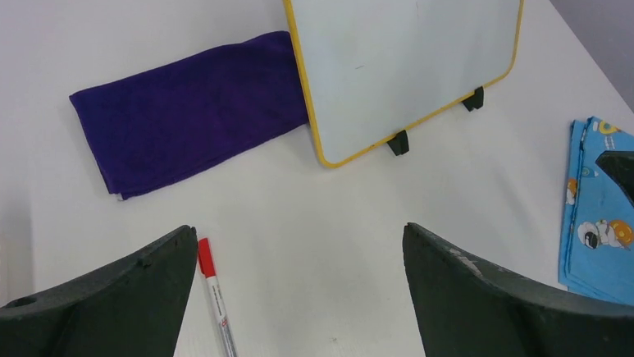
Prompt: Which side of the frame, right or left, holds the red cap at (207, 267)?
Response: left

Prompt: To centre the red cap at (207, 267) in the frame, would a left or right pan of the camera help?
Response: left

